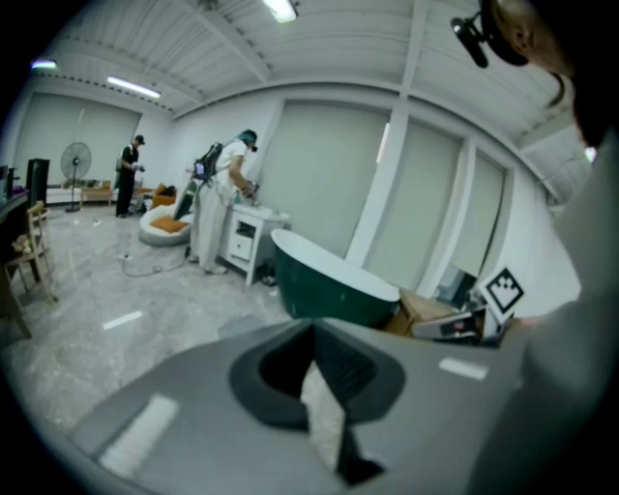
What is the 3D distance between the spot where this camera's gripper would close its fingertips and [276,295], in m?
1.548

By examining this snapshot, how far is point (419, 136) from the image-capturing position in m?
1.376

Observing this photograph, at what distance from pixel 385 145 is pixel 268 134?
1689mm

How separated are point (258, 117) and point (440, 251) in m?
3.256

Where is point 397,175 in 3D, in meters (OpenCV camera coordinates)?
(1.046, -0.899, 1.541)

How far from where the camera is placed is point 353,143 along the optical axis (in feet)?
5.320

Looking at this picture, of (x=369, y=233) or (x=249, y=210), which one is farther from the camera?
(x=369, y=233)

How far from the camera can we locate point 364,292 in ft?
3.364

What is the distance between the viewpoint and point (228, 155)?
1.138m

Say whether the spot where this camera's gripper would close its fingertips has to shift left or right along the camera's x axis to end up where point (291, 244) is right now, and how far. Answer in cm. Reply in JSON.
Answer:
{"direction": "left", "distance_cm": 24.2}

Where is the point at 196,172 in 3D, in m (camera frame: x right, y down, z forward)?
(-1.101, -0.719, 1.074)

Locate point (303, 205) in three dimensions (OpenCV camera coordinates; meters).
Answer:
(-0.131, -0.572, 1.897)

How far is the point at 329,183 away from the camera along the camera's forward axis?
177.3 cm

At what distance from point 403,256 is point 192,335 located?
218.5 cm

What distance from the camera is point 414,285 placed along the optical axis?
5.375ft

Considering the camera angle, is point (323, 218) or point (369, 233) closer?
point (369, 233)

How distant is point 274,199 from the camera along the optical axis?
199.8cm

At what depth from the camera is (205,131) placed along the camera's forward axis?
7.139ft

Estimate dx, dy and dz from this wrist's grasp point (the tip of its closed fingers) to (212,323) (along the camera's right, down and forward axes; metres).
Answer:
(-0.754, 0.505, 0.774)

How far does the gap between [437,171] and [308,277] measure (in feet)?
6.675

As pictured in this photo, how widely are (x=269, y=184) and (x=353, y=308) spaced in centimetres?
195.0

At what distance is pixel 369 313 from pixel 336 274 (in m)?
0.577

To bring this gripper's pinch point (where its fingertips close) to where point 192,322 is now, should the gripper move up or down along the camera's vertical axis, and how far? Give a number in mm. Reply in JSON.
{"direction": "down", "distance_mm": 485}

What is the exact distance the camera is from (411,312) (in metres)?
0.923

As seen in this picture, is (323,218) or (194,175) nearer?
(194,175)

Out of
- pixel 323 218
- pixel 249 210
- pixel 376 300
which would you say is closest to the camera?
pixel 376 300

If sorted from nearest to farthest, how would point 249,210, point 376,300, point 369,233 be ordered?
point 376,300
point 249,210
point 369,233
